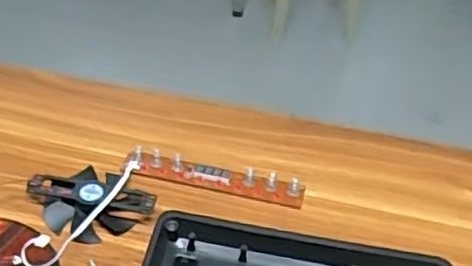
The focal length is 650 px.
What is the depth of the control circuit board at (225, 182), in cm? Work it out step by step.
Edge pixels: (126, 157), (304, 194)
Physical size ≈ 20.5 cm
Size in pixels = √((304 − 126)² + (194 − 157)²) = 182 px
Depth = focal length × physical size / size in pixels = 650 × 20.5 / 182 = 73.2 cm
